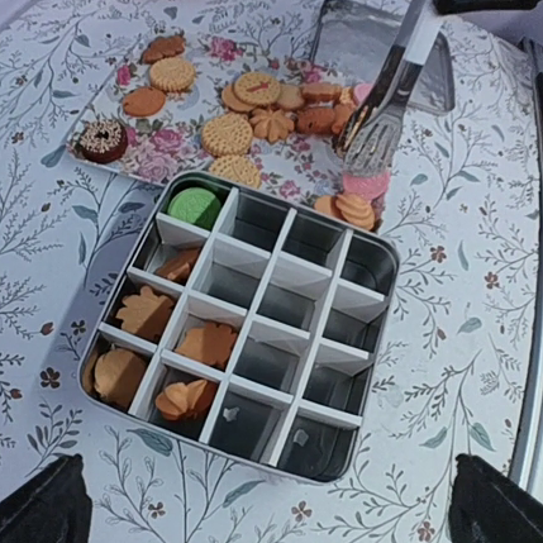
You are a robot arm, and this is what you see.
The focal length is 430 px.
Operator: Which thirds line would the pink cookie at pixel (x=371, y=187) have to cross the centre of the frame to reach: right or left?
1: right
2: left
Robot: 2
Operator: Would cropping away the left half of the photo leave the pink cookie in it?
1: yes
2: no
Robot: 1
